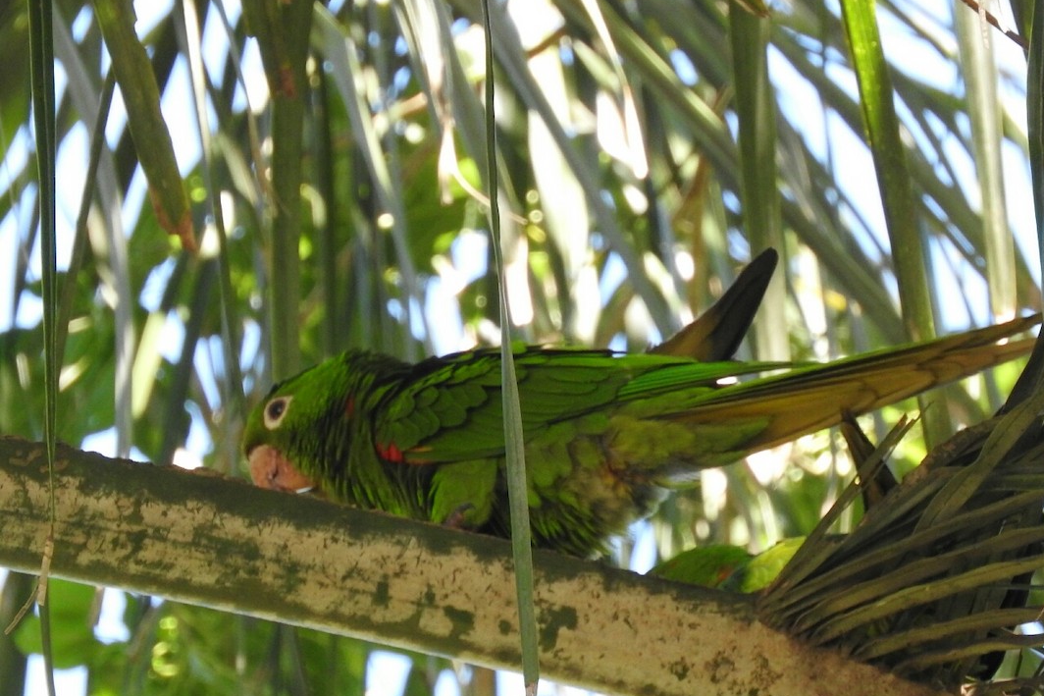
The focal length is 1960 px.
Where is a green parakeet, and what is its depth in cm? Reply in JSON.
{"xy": [566, 427], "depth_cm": 75.0}
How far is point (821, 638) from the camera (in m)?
0.557
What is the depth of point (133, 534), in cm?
53.6
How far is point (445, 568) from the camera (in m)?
0.548
